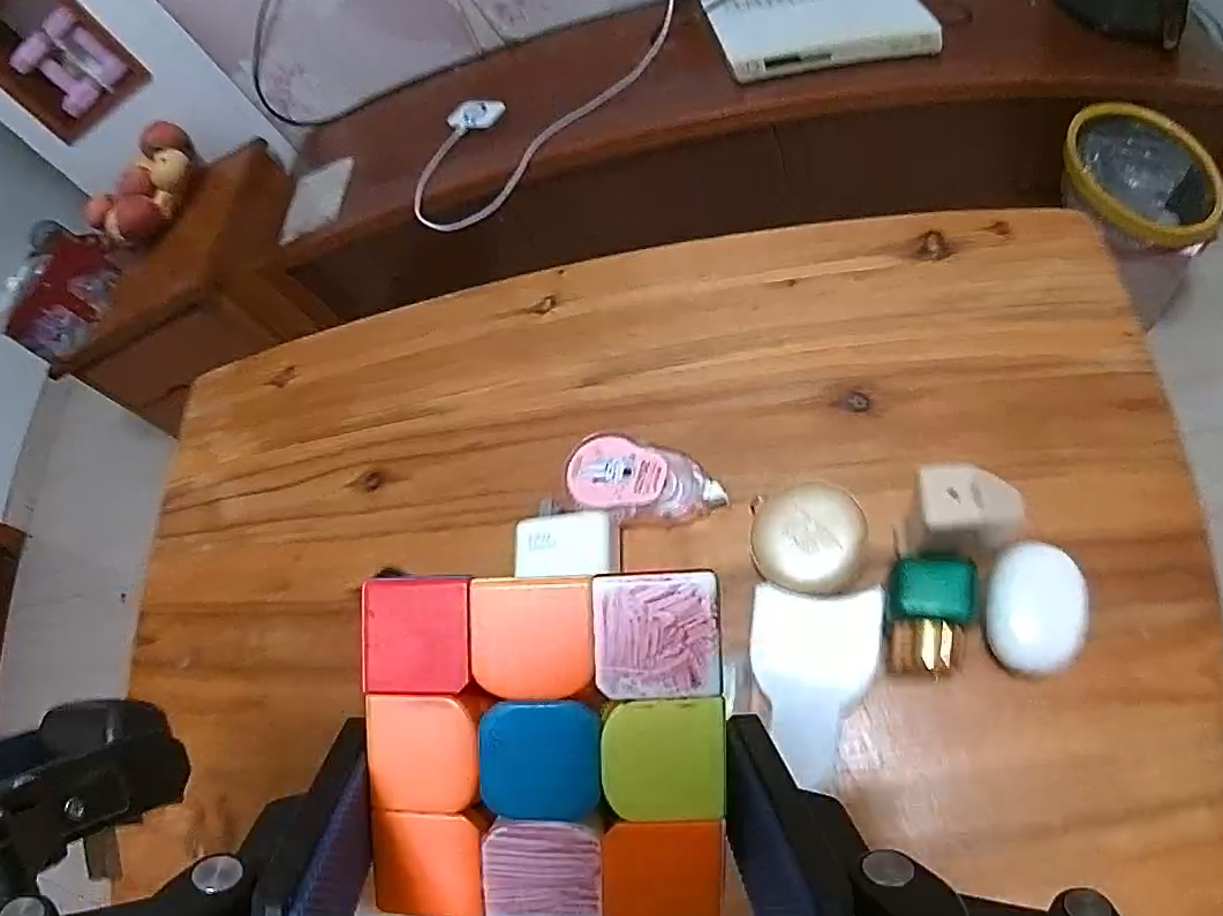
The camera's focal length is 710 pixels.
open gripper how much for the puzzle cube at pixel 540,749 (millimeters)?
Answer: The puzzle cube at pixel 540,749: about 17 mm.
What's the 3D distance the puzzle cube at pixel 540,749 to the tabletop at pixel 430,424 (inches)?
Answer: Around 13 in, point to point.
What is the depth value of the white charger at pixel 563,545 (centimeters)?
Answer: That's 32 cm.
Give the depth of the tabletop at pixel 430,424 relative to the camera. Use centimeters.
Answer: About 41 cm from the camera.
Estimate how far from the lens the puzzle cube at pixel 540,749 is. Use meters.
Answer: 0.10 m from the camera.
